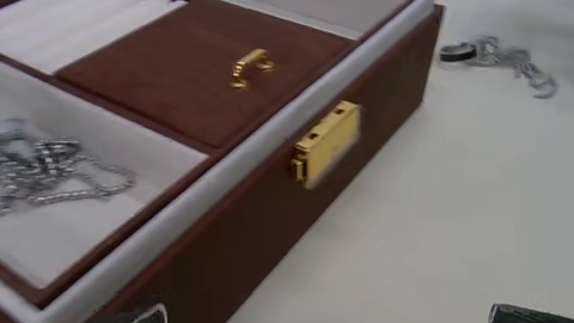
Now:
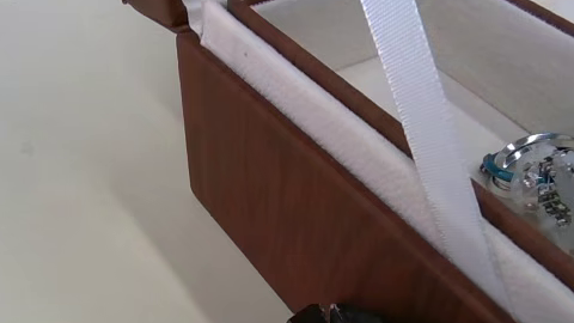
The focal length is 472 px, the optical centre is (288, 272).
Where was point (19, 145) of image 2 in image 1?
out of view
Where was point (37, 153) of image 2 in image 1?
out of view
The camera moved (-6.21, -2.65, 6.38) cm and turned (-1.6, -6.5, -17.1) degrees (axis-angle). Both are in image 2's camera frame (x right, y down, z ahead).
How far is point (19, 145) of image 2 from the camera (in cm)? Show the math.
In image 1: out of view, so can't triangulate
Depth by eye ≈ 15.0 cm
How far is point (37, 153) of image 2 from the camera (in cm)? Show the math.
In image 1: out of view, so can't triangulate
Depth by eye ≈ 14.9 cm
